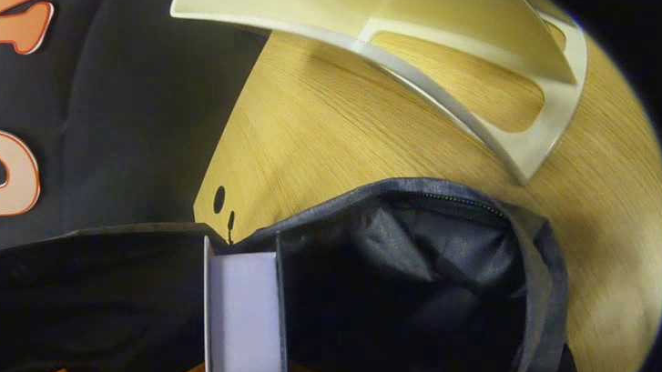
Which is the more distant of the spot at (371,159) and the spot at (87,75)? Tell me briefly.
The spot at (87,75), it's more distant.

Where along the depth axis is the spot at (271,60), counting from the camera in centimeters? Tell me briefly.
45.2 centimetres or so.

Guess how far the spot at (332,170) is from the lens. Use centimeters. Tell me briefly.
Its depth is about 28.8 centimetres.

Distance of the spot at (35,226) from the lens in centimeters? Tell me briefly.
Estimated at 40.2 centimetres.

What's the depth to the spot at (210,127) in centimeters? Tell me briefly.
The depth is 54.8 centimetres.

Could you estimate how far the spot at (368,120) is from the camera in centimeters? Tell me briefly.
I'd estimate 26.3 centimetres.

